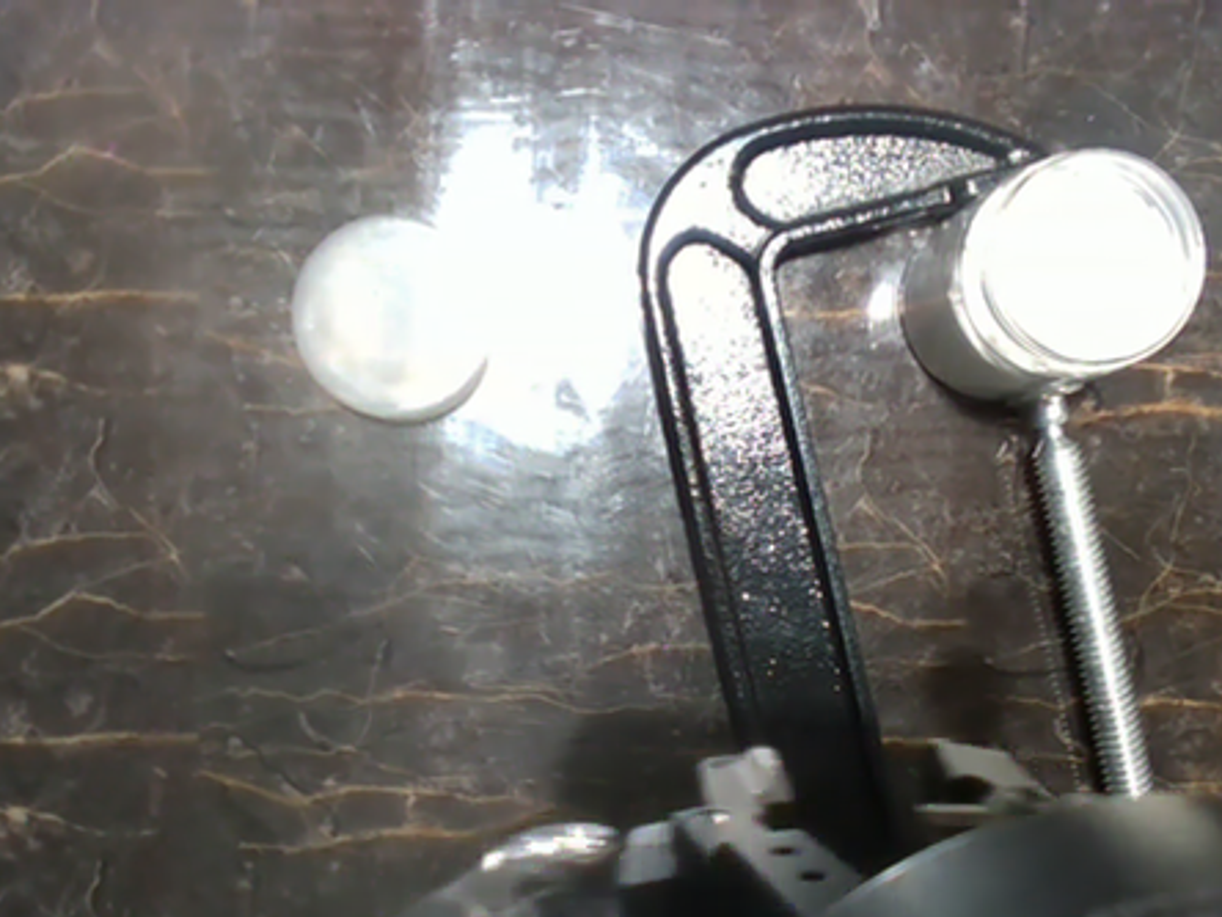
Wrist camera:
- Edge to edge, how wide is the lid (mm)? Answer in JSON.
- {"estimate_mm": 62}
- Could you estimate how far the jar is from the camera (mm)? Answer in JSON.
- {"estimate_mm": 353}
